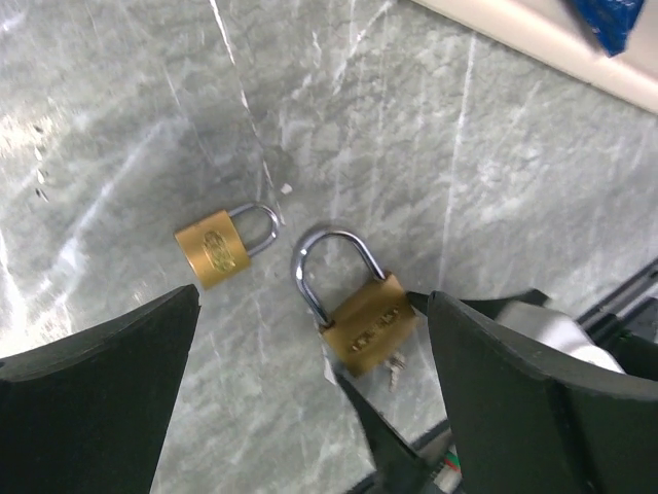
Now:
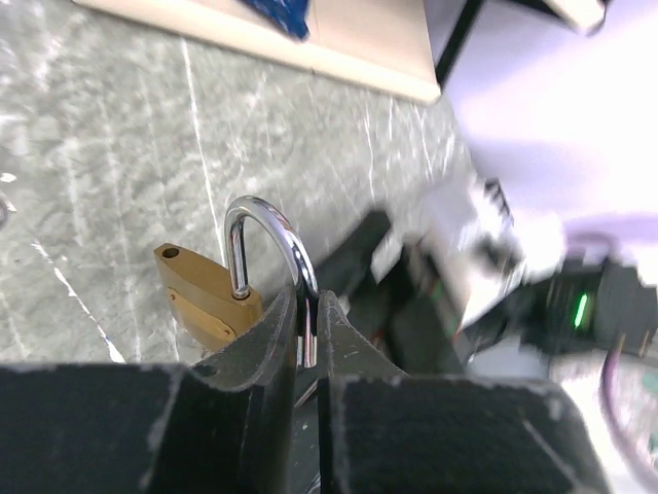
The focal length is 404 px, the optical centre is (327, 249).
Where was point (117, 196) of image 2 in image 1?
[369, 215]
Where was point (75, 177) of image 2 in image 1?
[340, 193]
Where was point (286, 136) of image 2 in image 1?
[534, 160]
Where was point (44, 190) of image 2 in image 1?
[312, 205]
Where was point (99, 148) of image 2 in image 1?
[367, 162]
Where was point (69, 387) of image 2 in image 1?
on the gripper
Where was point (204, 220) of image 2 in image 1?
[434, 249]
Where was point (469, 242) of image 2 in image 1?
out of view
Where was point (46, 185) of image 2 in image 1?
[315, 199]
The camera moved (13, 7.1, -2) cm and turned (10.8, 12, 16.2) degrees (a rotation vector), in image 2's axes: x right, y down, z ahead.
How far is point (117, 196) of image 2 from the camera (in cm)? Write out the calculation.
In image 1: (369, 215)
Lens distortion: small
Corrected for the turn = (369, 215) rotated by (-10.8, -12, -16.2) degrees = (285, 292)
Disparity in x = 285 − 117 = 168 px
Pixels from centre = 285 − 327 = -42 px
Depth = (focal length × move right − pixels from centre × move ahead) / disparity = (404 × 13 − (-42) × (-2)) / 168 = (5252 − 84) / 168 = 5168 / 168 = 30.8 cm
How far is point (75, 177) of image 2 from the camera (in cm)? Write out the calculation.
In image 1: (340, 193)
Lens distortion: small
Corrected for the turn = (340, 193) rotated by (-10.8, -12, -16.2) degrees = (250, 279)
Disparity in x = 250 − 75 = 175 px
Pixels from centre = 250 − 327 = -77 px
Depth = (focal length × move right − pixels from centre × move ahead) / disparity = (404 × 13 − (-77) × (-2)) / 175 = (5252 − 154) / 175 = 5098 / 175 = 29.1 cm
